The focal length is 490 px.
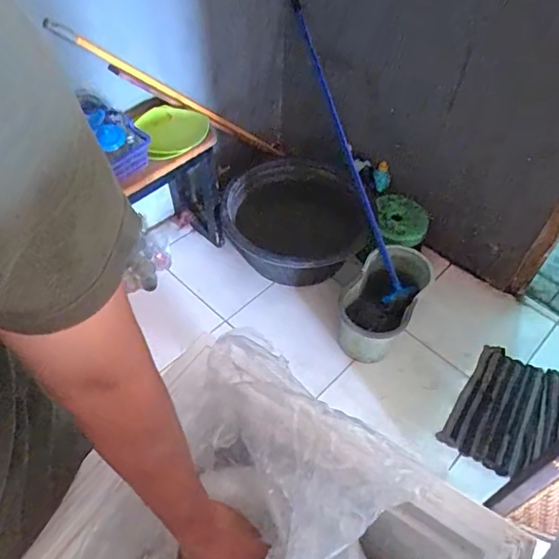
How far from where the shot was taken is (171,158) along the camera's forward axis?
1.410m

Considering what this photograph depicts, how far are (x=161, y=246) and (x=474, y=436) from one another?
1.189 meters

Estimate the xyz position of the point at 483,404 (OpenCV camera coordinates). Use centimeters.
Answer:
(60.6, 37.1, 145.0)

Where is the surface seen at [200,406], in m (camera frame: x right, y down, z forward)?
(-0.102, 0.163, 0.627)

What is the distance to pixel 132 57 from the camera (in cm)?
171.7

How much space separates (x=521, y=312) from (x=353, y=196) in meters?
0.682

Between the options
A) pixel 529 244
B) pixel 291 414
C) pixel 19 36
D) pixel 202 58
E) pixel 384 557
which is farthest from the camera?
pixel 202 58

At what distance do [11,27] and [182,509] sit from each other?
1.411ft

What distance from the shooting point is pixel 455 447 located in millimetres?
1382

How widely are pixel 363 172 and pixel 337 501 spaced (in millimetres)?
1575

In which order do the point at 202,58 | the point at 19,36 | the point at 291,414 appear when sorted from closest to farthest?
1. the point at 19,36
2. the point at 291,414
3. the point at 202,58

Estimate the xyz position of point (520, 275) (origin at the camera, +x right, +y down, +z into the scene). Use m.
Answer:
(0.824, -0.014, 1.673)

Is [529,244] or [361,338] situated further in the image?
[529,244]

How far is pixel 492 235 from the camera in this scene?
1.652 meters

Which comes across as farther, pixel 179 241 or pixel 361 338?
pixel 179 241

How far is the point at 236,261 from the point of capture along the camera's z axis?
1799mm

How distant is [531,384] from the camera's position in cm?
148.5

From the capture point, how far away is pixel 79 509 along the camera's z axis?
1.741ft

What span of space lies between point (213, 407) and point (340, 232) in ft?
4.093

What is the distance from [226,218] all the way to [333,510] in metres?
1.392

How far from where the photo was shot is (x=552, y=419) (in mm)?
1417

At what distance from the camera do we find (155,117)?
4.893ft

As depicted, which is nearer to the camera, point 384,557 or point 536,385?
point 384,557
